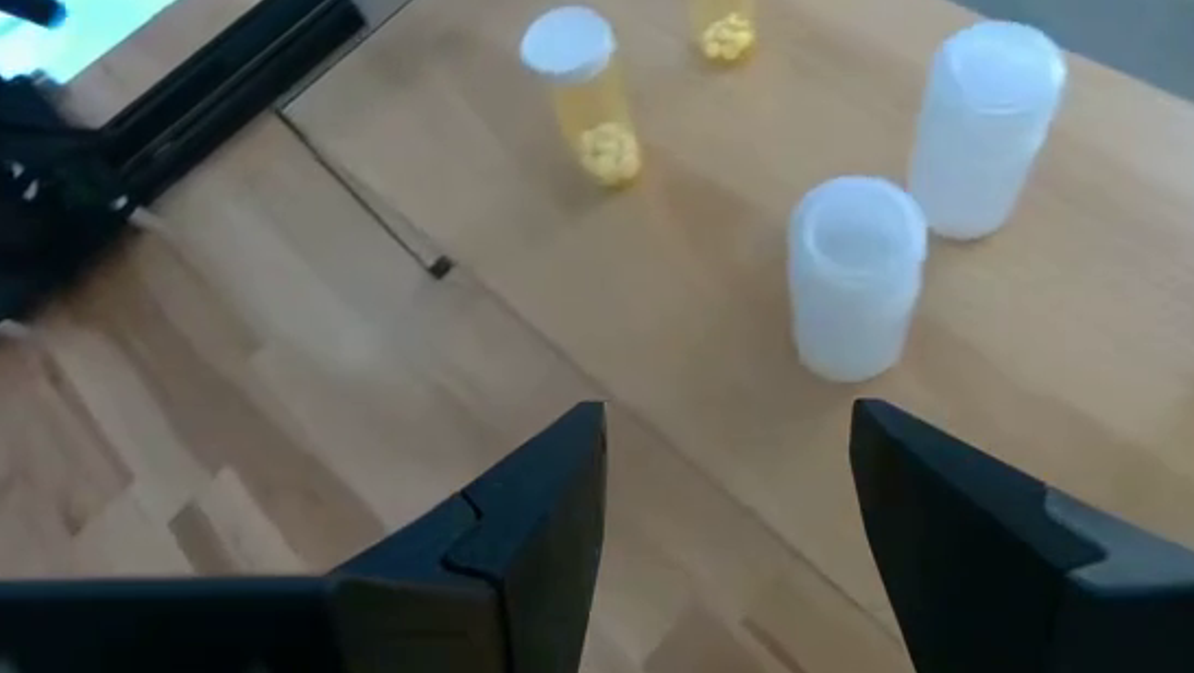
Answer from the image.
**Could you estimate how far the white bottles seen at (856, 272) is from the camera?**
16.3 cm

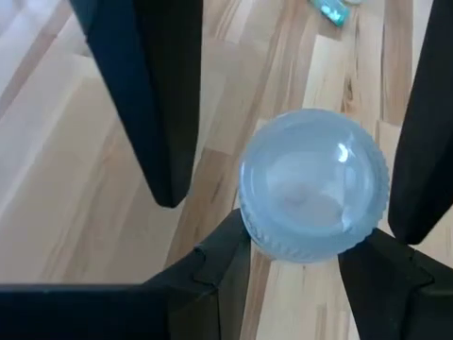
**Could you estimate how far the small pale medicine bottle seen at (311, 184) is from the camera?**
7.5 cm

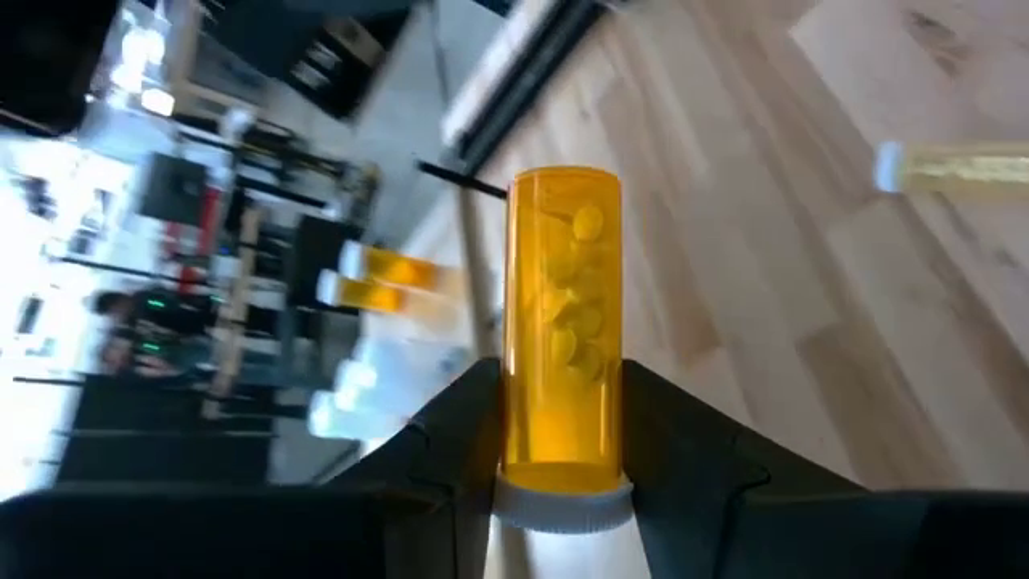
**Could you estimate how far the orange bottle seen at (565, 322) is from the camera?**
9.3 cm

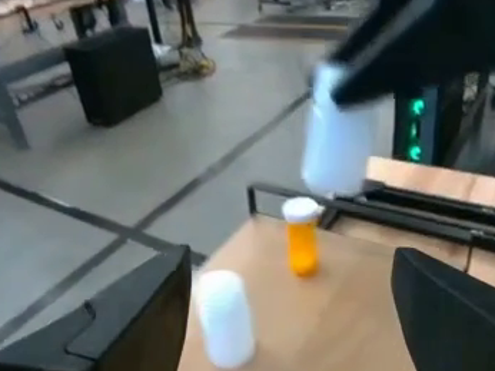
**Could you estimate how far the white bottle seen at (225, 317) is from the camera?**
28.9 cm

